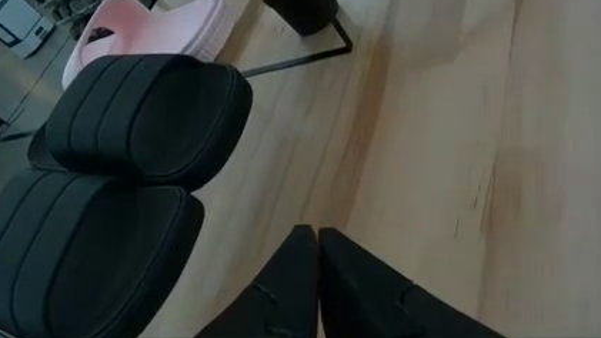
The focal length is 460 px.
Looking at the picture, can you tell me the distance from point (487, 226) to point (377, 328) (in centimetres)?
29.2

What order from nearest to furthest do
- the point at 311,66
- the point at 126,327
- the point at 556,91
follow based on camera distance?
the point at 126,327 < the point at 556,91 < the point at 311,66

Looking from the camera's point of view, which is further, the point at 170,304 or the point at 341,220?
the point at 170,304

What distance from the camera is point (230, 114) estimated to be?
10.67 inches

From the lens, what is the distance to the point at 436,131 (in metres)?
0.403

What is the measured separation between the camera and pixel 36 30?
452.1 centimetres

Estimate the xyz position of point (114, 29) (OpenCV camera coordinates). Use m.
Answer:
(-0.167, -0.126, 0.408)

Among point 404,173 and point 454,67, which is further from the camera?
point 454,67

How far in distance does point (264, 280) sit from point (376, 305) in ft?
0.062

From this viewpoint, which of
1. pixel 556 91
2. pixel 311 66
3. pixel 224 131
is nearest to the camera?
pixel 224 131

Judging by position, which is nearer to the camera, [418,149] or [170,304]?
[418,149]

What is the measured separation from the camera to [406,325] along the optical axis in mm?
63

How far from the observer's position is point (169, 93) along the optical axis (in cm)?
28.6

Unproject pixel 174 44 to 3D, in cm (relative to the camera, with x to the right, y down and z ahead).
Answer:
(-10.0, -9.8, 36.1)

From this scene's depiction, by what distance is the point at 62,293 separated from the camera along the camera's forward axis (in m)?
0.220

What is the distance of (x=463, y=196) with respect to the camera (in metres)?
0.354

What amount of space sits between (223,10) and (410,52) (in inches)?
8.04

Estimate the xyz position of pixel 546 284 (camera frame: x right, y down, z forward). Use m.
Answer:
(0.149, 0.070, 0.287)

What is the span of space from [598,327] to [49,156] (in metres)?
0.334

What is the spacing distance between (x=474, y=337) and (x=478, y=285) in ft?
0.887

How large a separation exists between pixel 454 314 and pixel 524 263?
266 mm

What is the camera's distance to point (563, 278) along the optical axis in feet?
0.931

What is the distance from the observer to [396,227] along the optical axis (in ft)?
1.206
